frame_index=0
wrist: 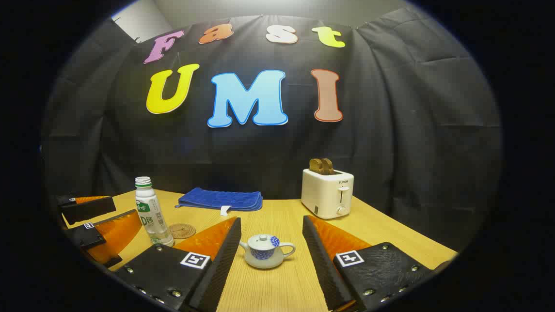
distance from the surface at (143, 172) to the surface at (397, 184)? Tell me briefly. Looks like 118.2 cm.
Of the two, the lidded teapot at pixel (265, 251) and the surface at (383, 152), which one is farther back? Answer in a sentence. The surface at (383, 152) is the more distant one.
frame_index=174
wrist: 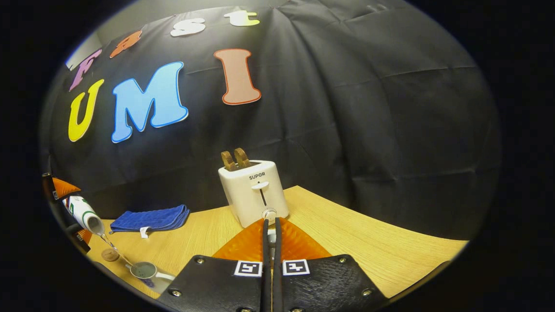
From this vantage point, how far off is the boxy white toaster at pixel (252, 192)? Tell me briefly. 29.5 cm or so.
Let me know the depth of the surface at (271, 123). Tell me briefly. 59.0 cm or so.
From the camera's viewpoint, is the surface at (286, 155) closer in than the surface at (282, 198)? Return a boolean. false
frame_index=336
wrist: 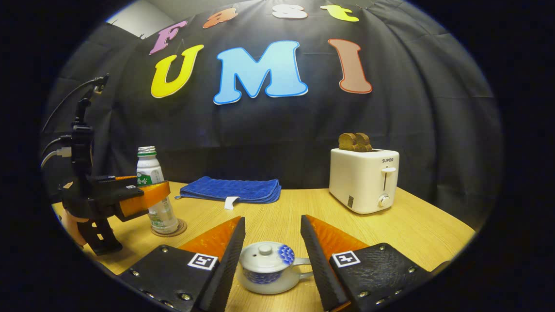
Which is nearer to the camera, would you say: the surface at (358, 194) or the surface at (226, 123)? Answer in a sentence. I'd say the surface at (358, 194).
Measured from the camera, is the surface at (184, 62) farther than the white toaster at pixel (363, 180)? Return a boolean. true
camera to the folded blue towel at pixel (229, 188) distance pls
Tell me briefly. Depth: 47.4 cm.
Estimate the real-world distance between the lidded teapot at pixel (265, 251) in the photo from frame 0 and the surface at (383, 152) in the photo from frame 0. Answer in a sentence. They're about 66.5 cm apart.
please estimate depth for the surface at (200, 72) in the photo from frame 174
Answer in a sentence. That's 45.8 cm.
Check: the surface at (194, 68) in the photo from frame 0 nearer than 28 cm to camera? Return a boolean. false
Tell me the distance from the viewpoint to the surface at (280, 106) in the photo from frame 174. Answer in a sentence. Its depth is about 59.5 cm.
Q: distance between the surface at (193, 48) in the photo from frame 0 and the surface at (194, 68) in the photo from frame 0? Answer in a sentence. I'd say 20.3 cm.
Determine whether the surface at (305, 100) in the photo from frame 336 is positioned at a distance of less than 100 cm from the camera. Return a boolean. true
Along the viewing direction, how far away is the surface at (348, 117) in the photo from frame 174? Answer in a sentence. It's roughly 44.9 cm from the lens.
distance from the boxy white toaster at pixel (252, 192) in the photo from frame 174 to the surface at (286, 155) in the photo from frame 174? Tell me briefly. Best guess: 33.7 cm.
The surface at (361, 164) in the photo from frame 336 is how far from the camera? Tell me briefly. 28.8 cm.
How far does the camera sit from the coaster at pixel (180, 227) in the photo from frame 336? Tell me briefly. 23.8 cm or so.
